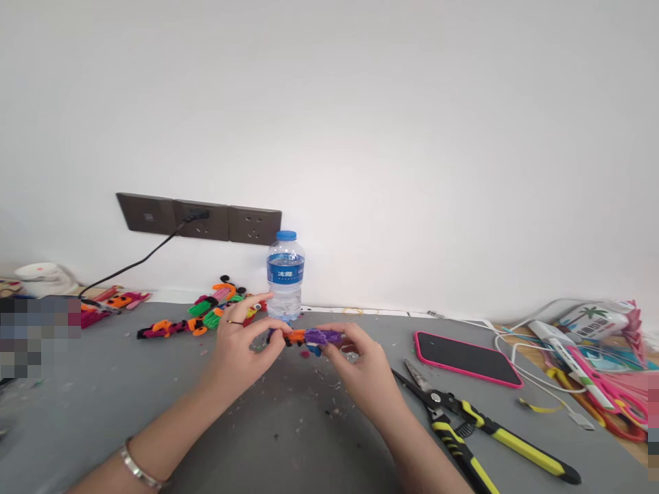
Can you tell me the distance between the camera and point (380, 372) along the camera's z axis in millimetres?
237

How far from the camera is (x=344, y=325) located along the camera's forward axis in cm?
28.1

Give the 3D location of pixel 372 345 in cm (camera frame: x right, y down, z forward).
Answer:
(4.9, 15.4, 25.7)

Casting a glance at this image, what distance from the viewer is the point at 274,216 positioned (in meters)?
0.33

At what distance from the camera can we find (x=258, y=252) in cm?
38.6

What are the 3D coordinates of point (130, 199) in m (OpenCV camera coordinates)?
(-0.309, -0.099, 0.307)

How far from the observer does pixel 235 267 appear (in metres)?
0.41

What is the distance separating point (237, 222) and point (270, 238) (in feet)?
0.21

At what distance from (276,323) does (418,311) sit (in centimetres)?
36.4

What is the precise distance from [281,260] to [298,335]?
0.471 feet

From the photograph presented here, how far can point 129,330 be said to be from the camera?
12.70 inches

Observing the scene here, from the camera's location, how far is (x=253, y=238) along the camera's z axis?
355mm

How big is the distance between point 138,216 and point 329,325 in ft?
1.22

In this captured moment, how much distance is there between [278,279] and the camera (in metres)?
0.34

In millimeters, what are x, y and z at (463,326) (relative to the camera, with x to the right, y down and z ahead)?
(277, 222, 474)

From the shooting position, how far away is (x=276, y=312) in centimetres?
38.2

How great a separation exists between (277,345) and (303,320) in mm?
174
